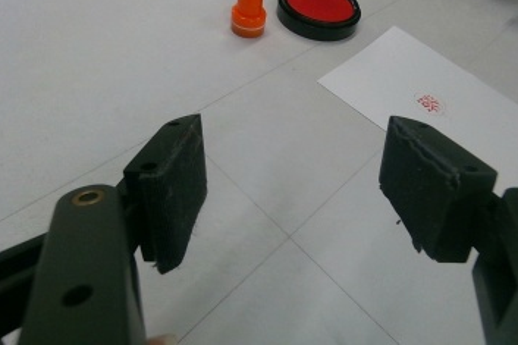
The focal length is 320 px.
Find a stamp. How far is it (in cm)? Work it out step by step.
Pixel: (248, 15)
Edges: (231, 15), (266, 15)
Apparent size = 266 - 231 = 35 px
True size ≈ 2.6 cm
Depth = focal length × true size / apparent size = 320 × 2.6 / 35 = 23.8 cm
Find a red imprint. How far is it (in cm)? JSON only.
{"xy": [429, 103], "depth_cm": 22.4}
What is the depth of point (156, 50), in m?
0.215
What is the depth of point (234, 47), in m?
0.228
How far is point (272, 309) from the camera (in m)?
0.135
